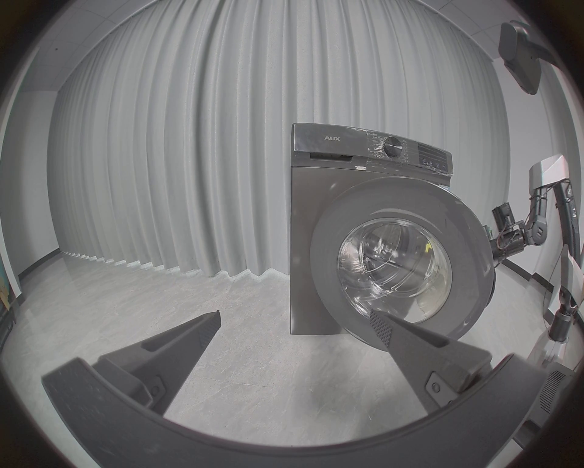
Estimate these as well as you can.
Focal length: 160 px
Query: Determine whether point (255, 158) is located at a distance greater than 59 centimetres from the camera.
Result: Yes.
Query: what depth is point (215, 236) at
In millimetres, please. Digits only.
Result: 1052
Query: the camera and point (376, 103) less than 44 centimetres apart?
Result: No.
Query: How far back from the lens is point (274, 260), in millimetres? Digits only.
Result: 1129
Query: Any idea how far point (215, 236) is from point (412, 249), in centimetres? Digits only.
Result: 113.1
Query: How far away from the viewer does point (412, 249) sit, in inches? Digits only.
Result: 20.0
